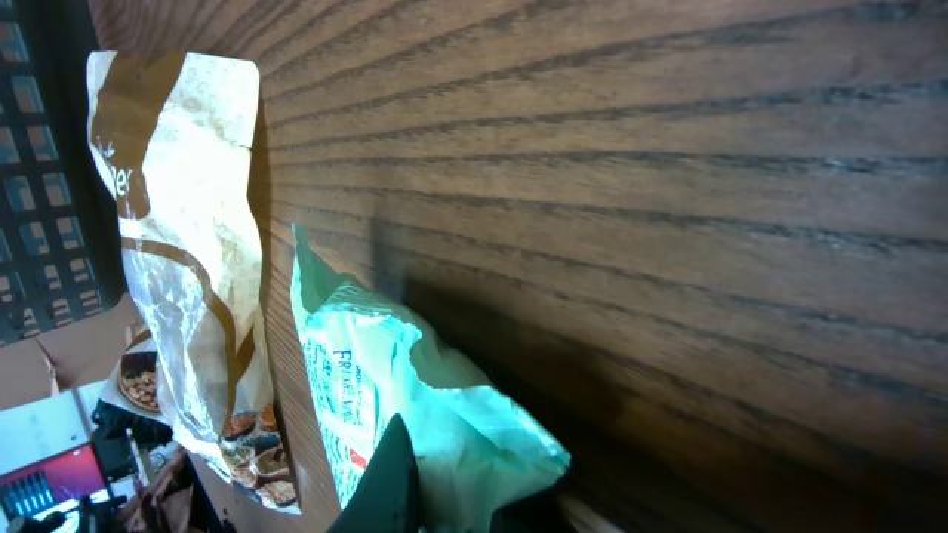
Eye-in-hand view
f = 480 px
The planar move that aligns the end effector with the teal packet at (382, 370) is 2 cm to the left and 2 cm up.
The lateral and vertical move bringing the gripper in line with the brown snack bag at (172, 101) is 11 cm to the left and 5 cm up.
